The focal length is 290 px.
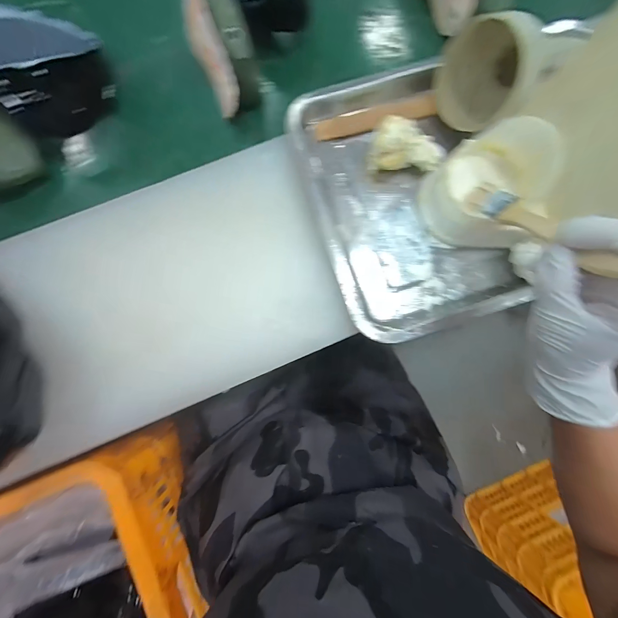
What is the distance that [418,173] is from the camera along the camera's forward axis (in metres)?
0.329

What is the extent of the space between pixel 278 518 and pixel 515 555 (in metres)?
0.925

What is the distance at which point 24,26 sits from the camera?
0.350 m

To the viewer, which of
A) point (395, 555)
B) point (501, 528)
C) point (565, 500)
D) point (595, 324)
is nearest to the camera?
point (595, 324)

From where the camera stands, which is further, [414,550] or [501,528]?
[501,528]

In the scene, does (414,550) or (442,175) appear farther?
(442,175)

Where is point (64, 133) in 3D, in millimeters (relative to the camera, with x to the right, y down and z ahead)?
(-303, -217, 359)

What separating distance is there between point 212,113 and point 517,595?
21.16 inches

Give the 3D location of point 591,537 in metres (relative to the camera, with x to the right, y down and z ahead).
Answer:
(0.248, 0.200, 0.254)

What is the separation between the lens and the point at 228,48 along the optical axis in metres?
0.342

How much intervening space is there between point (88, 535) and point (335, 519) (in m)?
0.349

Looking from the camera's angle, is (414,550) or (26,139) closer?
(414,550)

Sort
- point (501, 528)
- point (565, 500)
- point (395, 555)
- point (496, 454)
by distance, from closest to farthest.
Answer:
1. point (395, 555)
2. point (565, 500)
3. point (501, 528)
4. point (496, 454)

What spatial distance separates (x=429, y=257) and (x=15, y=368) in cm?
39.8

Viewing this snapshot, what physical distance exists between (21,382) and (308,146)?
35.1 cm

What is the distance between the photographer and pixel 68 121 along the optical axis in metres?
0.354

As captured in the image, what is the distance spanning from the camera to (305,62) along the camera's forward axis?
0.423 meters

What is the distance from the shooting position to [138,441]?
418mm

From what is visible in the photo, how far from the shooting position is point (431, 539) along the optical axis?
0.226 metres

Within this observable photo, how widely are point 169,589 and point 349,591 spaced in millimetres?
267

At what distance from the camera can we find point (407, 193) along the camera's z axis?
33.0 cm

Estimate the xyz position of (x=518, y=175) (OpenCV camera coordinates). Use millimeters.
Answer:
(196, -125, 271)

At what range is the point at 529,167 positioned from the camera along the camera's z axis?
26.2 centimetres
